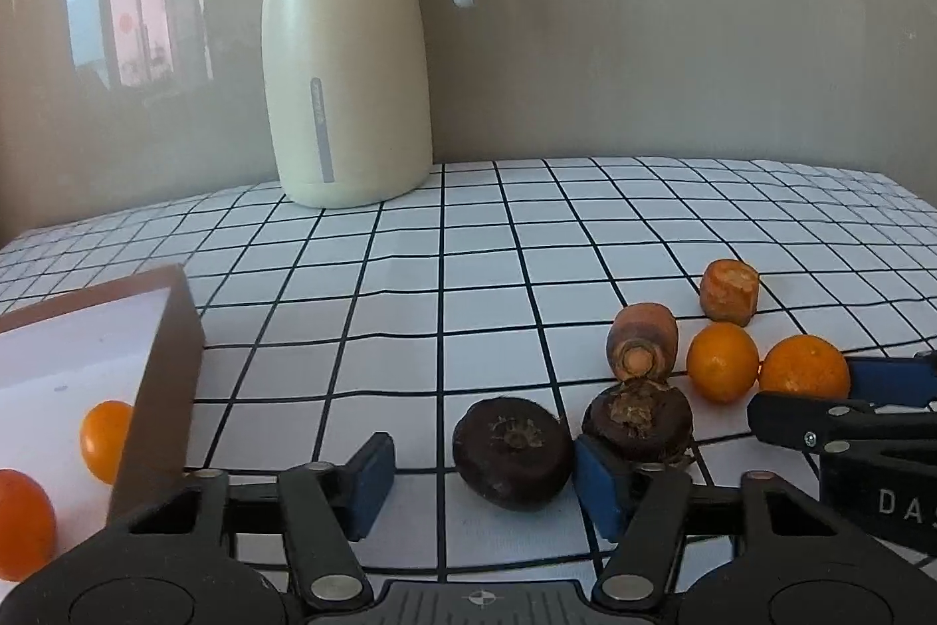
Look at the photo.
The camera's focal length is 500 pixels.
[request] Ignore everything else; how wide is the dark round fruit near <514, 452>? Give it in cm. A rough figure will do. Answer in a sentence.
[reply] A grasp on the dark round fruit near <514, 452> requires a jaw opening of about 4 centimetres.
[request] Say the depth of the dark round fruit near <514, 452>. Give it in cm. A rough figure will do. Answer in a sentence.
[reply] The estimated depth of the dark round fruit near <514, 452> from the camera is 15 centimetres.
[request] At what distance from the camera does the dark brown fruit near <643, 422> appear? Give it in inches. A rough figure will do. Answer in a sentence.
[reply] The estimated depth of the dark brown fruit near <643, 422> from the camera is 6 inches.
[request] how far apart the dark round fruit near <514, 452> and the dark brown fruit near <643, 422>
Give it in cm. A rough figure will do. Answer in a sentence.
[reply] The dark brown fruit near <643, 422> lies at a distance from the dark round fruit near <514, 452> of about 4 centimetres.
